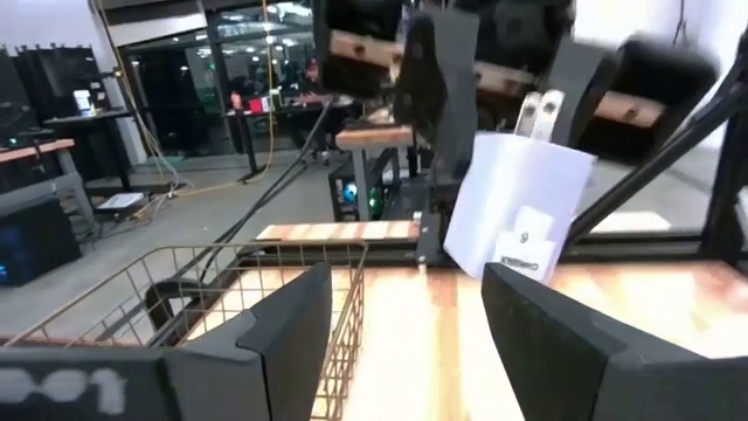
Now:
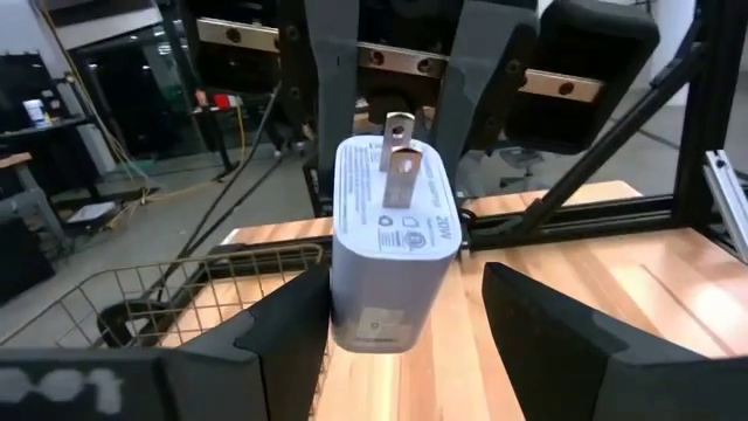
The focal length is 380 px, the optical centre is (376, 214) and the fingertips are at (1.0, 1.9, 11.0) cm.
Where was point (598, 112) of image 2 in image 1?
[659, 135]
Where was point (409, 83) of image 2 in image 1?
[494, 98]
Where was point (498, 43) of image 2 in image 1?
[588, 71]
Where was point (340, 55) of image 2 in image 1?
[460, 71]
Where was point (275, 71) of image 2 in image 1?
[382, 82]
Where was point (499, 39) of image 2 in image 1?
[589, 67]
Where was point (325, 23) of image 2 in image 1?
[447, 45]
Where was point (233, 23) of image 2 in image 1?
[361, 41]
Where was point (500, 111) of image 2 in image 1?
[580, 128]
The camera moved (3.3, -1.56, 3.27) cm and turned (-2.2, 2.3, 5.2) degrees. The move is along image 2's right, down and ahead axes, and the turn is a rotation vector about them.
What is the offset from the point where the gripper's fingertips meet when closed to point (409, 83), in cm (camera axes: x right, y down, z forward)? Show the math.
Same point in image 1: (494, 98)
Lens distortion: small
Corrected for the turn = (494, 98) rotated by (2.2, -2.3, -5.2) degrees = (467, 74)
Shift in x = 467 - 409 = 58 px
Pixels from centre = 467 - 376 = 91 px
Depth = (focal length × move right - pixels from centre × move ahead) / shift = (380 × 3.3 - 91 × 3.27) / 58 = (1254 - 297.57) / 58 = 956.43 / 58 = 16.5 cm
Right of the camera = (x - centre x) × depth / focal length = (409 - 376) × 16.5 / 380 = 1.4 cm
Down from the camera = (y - centre y) × depth / focal length = (83 - 214) × 16.5 / 380 = -5.7 cm
Offset = (right, down, depth) - fingertips = (1.4, -5.7, 16.5) - (1.0, 1.9, 11.0) = (0.4, -7.6, 5.5) cm
Between the fingers? no
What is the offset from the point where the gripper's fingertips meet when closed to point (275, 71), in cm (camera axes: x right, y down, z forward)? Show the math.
Same point in image 1: (382, 82)
Lens distortion: small
Corrected for the turn = (382, 82) rotated by (2.2, -2.3, -5.2) degrees = (354, 66)
Shift in x = 354 - 275 = 79 px
Pixels from centre = 354 - 376 = -22 px
Depth = (focal length × move right - pixels from centre × move ahead) / shift = (380 × 3.3 - (-22) × 3.27) / 79 = (1254 - (-71.94)) / 79 = 1325.94 / 79 = 16.8 cm
Right of the camera = (x - centre x) × depth / focal length = (275 - 376) × 16.8 / 380 = -4.5 cm
Down from the camera = (y - centre y) × depth / focal length = (71 - 214) × 16.8 / 380 = -6.3 cm
Offset = (right, down, depth) - fingertips = (-4.5, -6.3, 16.8) - (1.0, 1.9, 11.0) = (-5.5, -8.2, 5.8) cm
Between the fingers? no
